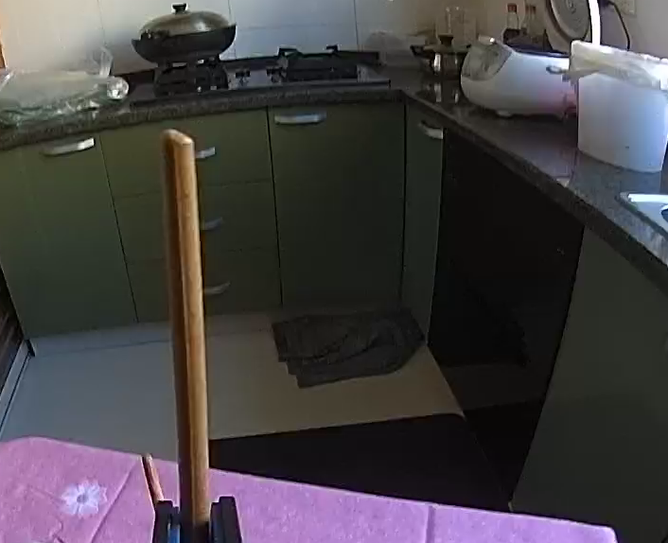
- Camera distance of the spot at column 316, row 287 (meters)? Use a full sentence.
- The camera is separated from the spot at column 316, row 287 by 1.890 meters.
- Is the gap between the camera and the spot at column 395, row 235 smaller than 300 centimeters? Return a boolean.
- True
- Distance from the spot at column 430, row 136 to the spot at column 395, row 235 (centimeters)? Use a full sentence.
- The distance of the spot at column 395, row 235 from the spot at column 430, row 136 is about 43.6 centimeters.
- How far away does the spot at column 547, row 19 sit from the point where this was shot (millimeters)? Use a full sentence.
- From where the picture was taken, the spot at column 547, row 19 is about 1403 millimeters away.
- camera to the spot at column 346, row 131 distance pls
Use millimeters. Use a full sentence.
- Seen from the camera, the spot at column 346, row 131 lies at a depth of 1657 millimeters.
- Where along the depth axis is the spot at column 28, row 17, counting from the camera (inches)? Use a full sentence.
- The spot at column 28, row 17 appears at a camera distance of 68.6 inches.
